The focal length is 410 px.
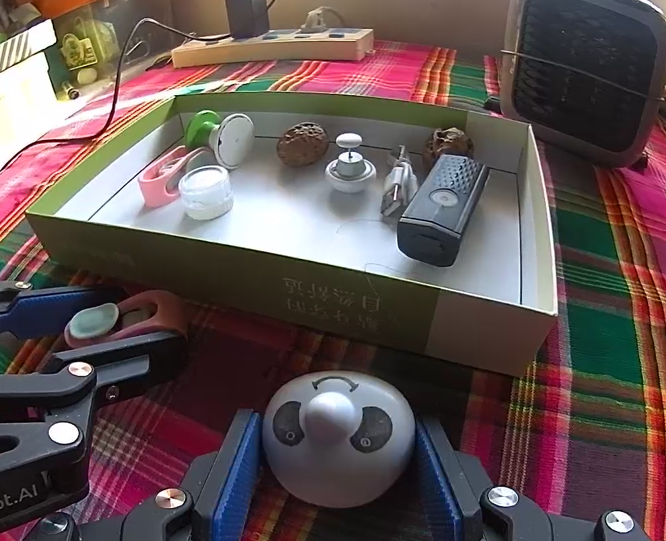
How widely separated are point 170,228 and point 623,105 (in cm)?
29.1

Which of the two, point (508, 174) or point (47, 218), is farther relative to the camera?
point (508, 174)

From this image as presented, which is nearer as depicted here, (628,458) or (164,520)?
(164,520)

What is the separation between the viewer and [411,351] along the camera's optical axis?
140mm

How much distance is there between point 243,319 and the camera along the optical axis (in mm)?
159

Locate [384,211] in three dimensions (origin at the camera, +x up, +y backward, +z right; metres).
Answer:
(0.029, -0.196, 0.025)

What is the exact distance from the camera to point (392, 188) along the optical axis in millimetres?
198

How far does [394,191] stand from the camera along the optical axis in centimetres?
19.3

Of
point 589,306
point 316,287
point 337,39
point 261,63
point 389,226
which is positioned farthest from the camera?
point 261,63

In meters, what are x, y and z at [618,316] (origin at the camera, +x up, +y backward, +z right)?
(-0.017, -0.151, 0.129)

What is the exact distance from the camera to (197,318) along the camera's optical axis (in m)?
0.16

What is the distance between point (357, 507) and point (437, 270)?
0.335 ft

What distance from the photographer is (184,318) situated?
14.5 centimetres

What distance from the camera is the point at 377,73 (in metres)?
0.38

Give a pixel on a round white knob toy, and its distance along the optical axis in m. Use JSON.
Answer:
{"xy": [338, 446], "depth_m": 0.101}

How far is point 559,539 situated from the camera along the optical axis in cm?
6.0

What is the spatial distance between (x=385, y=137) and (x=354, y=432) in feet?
0.62

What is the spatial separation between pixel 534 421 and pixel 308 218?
0.450ft
